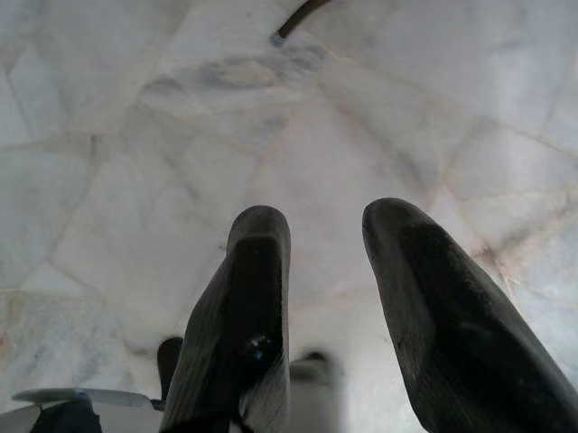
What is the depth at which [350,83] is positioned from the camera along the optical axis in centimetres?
70.6

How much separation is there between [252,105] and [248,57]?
0.366ft

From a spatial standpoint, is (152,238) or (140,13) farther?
(140,13)

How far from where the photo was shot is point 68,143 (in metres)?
0.820

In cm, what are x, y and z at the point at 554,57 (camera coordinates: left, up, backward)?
(-49.1, 29.3, -66.9)

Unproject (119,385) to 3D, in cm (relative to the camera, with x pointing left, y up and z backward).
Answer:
(32.0, -32.0, -67.9)

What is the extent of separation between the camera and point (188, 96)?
30.37 inches

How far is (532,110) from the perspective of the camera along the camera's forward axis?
2.150 feet

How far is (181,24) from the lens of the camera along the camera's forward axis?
826 mm

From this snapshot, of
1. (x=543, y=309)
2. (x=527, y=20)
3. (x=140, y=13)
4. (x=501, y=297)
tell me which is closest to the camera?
(x=501, y=297)

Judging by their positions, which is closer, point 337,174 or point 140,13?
point 337,174

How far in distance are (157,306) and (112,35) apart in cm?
64.7

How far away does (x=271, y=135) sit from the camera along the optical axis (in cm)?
71.3

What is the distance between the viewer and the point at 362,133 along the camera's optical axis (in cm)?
68.7

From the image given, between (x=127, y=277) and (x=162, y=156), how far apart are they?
0.252m

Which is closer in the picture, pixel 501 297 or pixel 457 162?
pixel 501 297

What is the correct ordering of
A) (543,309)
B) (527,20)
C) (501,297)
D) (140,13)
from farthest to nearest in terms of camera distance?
(140,13) > (527,20) > (543,309) > (501,297)

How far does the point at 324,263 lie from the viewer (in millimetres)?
658

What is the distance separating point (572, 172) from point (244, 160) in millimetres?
589

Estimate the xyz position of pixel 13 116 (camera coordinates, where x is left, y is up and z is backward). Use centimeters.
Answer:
(66.2, 23.6, -86.1)

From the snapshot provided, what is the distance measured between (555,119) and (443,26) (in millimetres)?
275

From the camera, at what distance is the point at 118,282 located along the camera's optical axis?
0.711 m

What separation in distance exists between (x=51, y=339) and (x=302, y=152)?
24.31 inches
